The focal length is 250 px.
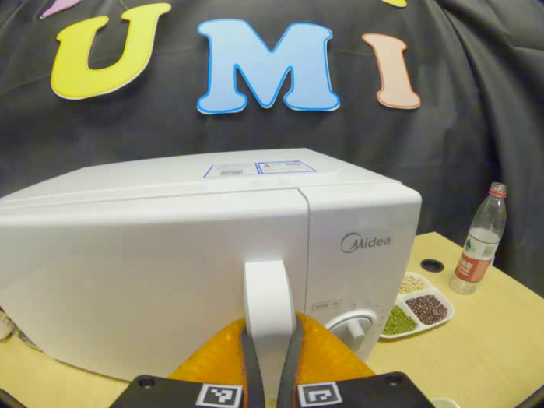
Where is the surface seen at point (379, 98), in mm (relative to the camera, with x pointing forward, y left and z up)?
(629, -319, 355)

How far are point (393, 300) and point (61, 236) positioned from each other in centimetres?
23.6

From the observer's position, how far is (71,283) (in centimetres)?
11.7

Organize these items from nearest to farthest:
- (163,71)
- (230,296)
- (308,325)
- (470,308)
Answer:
(308,325)
(230,296)
(470,308)
(163,71)

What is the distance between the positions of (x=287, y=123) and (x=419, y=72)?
1.752 ft

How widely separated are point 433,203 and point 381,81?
1.590 feet

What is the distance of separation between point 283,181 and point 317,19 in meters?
0.707

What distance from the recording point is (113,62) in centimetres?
42.5

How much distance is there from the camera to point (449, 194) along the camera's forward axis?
2.371 feet

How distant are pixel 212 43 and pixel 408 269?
75.3 cm

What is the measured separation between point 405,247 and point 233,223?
0.371ft

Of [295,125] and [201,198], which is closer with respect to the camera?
[201,198]

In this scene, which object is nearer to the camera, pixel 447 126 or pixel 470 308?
pixel 470 308

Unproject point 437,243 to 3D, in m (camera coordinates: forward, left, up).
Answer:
(0.550, -0.441, -0.120)

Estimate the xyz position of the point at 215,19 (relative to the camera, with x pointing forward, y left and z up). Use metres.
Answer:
(0.465, 0.149, 0.548)

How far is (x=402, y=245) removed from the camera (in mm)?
146

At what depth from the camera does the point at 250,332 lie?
103 mm

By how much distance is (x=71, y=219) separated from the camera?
105 millimetres

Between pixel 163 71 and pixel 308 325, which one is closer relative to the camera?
pixel 308 325

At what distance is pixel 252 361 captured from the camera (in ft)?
0.274

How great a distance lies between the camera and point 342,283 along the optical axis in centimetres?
14.8

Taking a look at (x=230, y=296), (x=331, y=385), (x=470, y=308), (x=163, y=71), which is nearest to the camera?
(x=331, y=385)

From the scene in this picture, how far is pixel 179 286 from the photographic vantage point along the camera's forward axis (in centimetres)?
12.6
